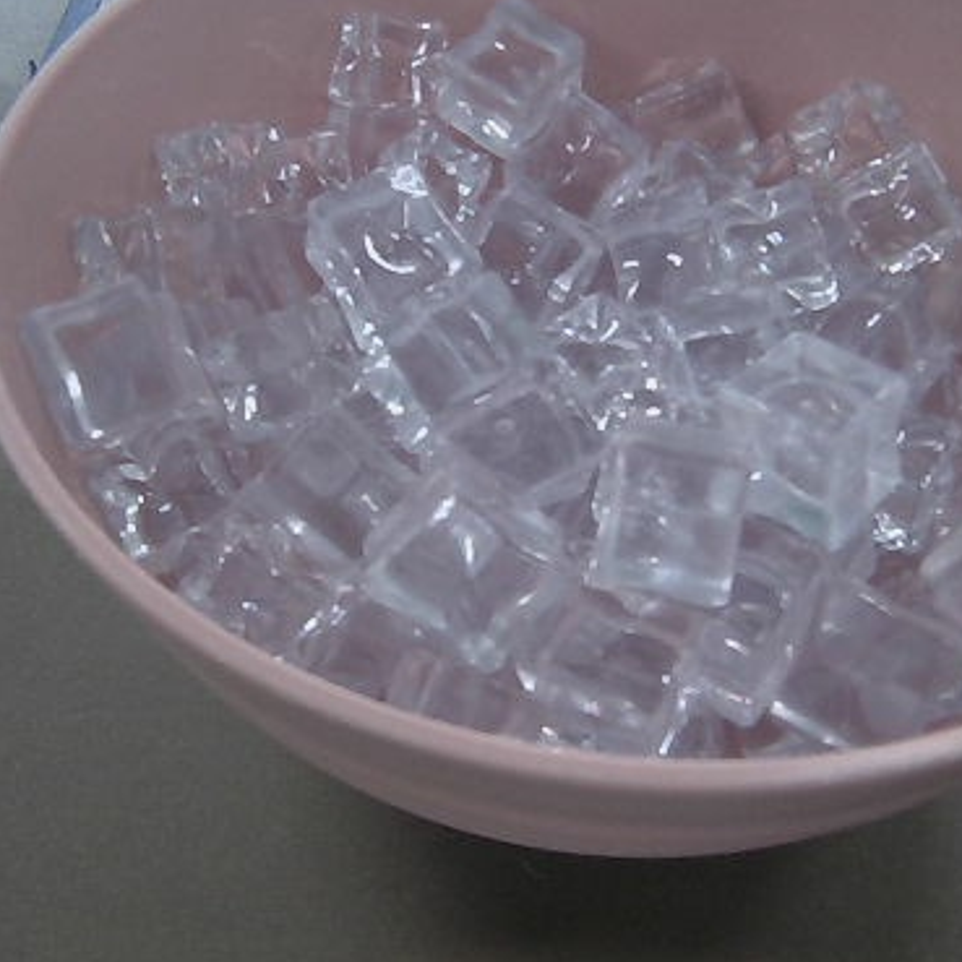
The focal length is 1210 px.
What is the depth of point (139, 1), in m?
0.220
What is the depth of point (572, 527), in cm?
18.8
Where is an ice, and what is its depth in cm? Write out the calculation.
Position in the image: (496, 84)
Edge pixels: (456, 126), (555, 18)
Size in the image = √((555 − 456)² + (126 − 18)²) = 147 px
Actual size ≈ 3.2 cm
Distance = focal length × actual size / size in the image = 1210 × 3.2 / 147 = 26.3 cm
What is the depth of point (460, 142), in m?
0.249
